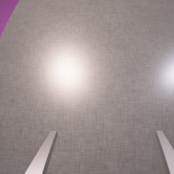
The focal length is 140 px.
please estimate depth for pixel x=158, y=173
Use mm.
216
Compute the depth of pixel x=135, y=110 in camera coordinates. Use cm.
26.5
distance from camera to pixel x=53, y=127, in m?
0.259
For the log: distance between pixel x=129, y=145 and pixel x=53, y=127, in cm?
14.3
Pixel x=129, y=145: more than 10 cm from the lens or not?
yes
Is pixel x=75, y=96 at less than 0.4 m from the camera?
yes
